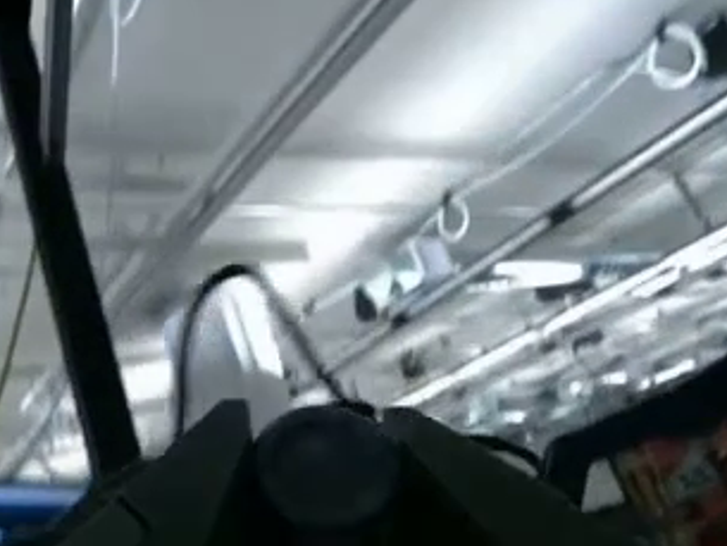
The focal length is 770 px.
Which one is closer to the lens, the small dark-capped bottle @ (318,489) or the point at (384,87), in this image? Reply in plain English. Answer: Of the point at (384,87) and the small dark-capped bottle @ (318,489), the one nearer the lens is the small dark-capped bottle @ (318,489).
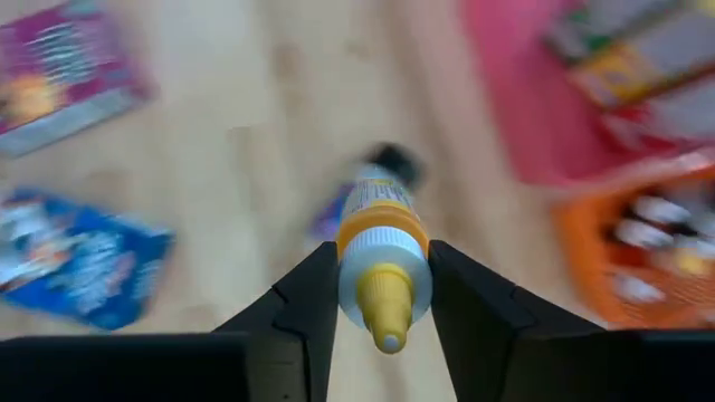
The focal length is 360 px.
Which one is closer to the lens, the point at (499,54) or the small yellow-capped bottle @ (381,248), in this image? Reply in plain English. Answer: Of the small yellow-capped bottle @ (381,248) and the point at (499,54), the one nearer the lens is the small yellow-capped bottle @ (381,248).
